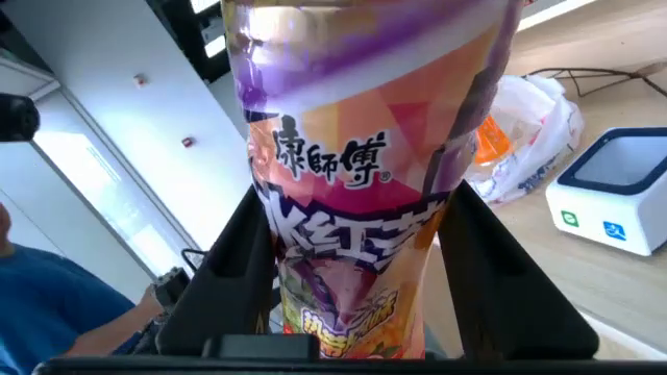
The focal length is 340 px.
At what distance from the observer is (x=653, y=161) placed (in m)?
0.31

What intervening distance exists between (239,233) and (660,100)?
0.67 metres

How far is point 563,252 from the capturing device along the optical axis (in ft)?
1.23

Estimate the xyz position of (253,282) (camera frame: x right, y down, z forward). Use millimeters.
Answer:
(-19, 23, 80)

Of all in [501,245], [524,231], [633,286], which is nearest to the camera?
[501,245]

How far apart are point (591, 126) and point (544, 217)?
0.24 meters

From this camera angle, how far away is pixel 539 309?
2.80 inches

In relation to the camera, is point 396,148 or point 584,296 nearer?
point 396,148

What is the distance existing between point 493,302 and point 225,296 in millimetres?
60

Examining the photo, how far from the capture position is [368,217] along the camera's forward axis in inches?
3.10

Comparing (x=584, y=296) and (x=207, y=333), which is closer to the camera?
(x=207, y=333)

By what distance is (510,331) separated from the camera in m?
0.07

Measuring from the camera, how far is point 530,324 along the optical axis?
0.07m

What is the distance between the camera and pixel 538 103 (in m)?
0.59

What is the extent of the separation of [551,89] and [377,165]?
0.62 m

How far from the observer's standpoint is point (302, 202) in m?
0.08

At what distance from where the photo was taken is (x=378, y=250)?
0.09m

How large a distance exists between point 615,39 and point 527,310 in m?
0.82

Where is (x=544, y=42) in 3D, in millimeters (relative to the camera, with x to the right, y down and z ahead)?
(491, -336, 776)

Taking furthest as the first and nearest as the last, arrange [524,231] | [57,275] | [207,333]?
[57,275], [524,231], [207,333]

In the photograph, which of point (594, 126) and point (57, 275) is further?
point (57, 275)

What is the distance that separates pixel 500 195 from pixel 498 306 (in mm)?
476

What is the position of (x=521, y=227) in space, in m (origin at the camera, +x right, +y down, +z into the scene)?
(0.250, 0.054, 0.444)
